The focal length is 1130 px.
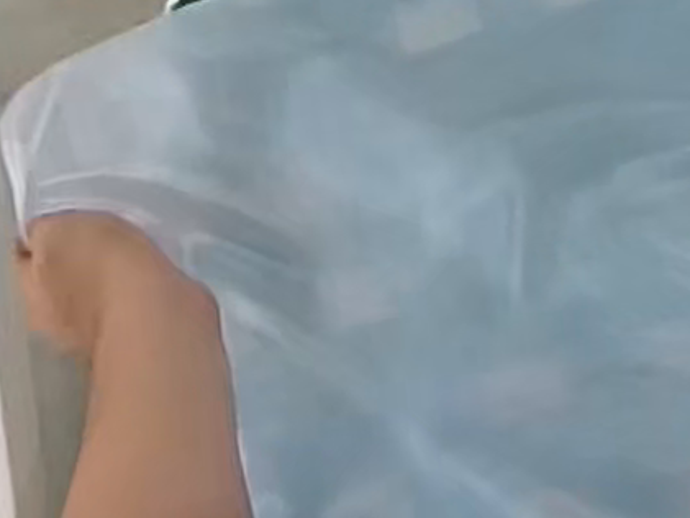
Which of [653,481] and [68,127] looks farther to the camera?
[68,127]

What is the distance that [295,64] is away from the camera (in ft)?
2.254

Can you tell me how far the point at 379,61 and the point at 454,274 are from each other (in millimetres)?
136

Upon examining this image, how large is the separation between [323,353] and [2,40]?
2.414ft

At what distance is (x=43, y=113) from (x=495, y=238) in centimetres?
27.0

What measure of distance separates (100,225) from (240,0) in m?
0.197

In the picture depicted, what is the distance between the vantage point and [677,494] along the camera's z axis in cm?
60.2

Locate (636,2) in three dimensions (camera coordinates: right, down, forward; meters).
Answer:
(0.170, -0.150, 0.640)

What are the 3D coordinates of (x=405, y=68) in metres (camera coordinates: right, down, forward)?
(0.038, -0.113, 0.673)

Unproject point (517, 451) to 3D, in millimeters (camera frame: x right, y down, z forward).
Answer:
(98, 110, 633)

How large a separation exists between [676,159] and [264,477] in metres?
0.300

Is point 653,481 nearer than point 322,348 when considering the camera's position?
Yes

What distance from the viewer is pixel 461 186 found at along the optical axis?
0.653 m

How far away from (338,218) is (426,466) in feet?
0.505

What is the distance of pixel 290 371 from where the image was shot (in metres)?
0.679

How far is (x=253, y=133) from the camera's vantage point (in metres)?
0.683

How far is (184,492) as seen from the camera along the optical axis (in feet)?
1.657

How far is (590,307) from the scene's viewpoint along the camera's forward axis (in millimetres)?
623

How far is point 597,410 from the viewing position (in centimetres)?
62.0

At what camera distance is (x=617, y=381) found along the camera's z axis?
24.30 inches
